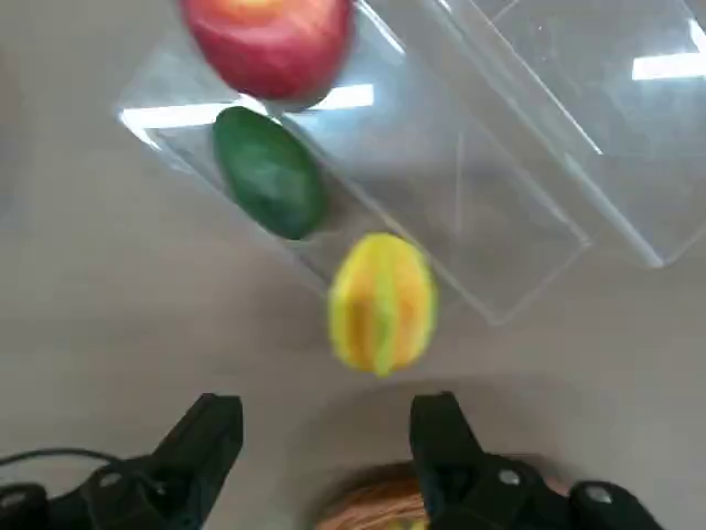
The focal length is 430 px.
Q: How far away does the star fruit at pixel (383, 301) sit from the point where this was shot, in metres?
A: 0.279 metres
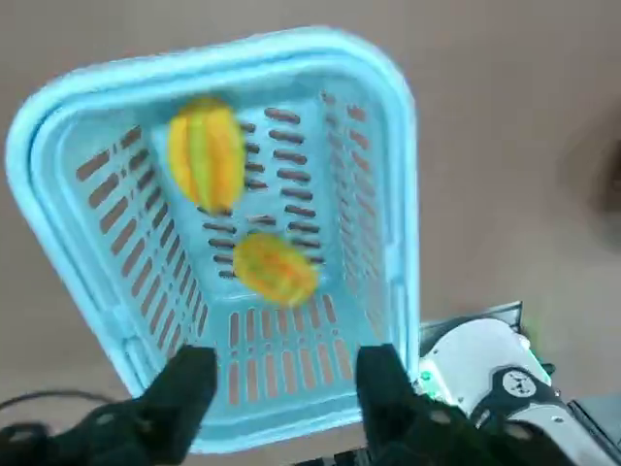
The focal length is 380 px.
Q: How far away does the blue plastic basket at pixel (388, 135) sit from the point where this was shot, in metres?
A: 0.227 metres
